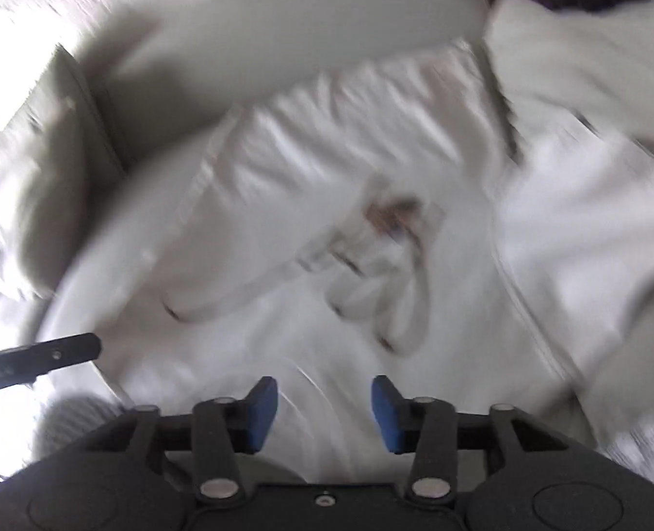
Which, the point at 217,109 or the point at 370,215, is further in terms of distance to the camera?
the point at 217,109

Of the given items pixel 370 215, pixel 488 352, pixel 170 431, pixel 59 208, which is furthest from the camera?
pixel 59 208

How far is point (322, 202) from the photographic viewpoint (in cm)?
33.0

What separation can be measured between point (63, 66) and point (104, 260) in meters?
0.55

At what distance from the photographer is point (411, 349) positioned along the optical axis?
0.682 feet

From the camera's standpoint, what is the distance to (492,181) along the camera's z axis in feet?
0.84

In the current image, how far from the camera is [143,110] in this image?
70.9cm

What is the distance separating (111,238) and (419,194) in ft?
1.78

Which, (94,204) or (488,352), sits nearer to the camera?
(488,352)

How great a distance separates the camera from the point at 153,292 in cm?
37.6

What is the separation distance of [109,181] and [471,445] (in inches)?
37.66

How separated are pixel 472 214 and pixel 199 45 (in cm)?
61.3

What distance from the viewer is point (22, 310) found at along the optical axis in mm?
656

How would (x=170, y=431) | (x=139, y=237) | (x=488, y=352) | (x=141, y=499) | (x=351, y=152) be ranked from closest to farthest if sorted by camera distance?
(x=141, y=499) < (x=170, y=431) < (x=488, y=352) < (x=351, y=152) < (x=139, y=237)

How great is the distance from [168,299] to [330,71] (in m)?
0.43

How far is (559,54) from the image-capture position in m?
0.23

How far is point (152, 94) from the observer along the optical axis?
2.210 ft

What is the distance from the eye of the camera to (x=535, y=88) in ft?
0.79

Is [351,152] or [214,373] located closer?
[214,373]

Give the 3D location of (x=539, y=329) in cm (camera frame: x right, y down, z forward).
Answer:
(11.5, 3.2, 16.9)

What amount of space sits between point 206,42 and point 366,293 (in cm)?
60.2

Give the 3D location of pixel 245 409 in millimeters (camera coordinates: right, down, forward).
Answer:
(-22, 37, 88)

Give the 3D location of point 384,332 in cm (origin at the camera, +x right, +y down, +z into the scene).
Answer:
(3.6, 4.2, 22.2)
